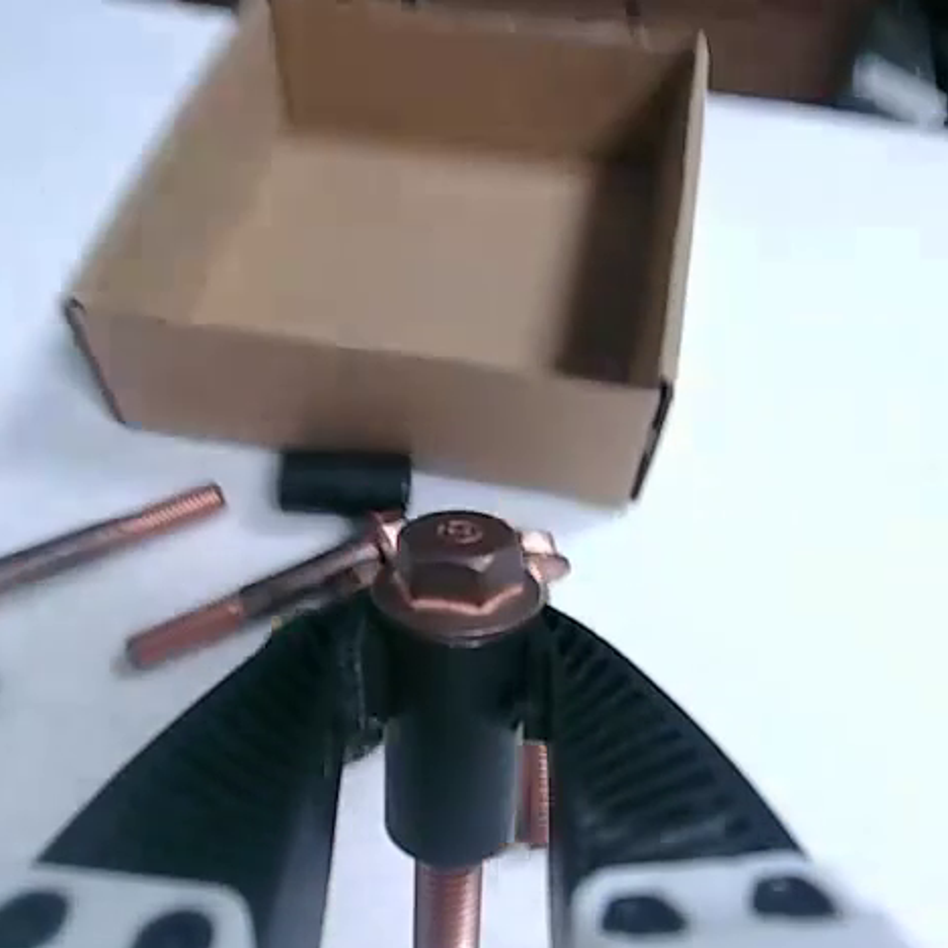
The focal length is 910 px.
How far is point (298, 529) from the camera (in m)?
0.248
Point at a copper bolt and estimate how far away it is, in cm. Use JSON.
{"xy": [460, 570], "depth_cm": 11.3}
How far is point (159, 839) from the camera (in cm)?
8.4
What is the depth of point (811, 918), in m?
0.074
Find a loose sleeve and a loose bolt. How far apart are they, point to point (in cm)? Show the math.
Loose sleeve: pixel (347, 481), depth ≈ 24.1 cm
Loose bolt: pixel (246, 600), depth ≈ 22.7 cm
Gap across the image ≈ 3.8 cm
Depth gap = 24.1 − 22.7 = 1.4 cm
Distance = √(gap across the image² + depth gap²) = √(3.8² + 1.4²) = 4.0 cm
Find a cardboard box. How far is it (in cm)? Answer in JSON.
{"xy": [367, 396], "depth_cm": 23.4}
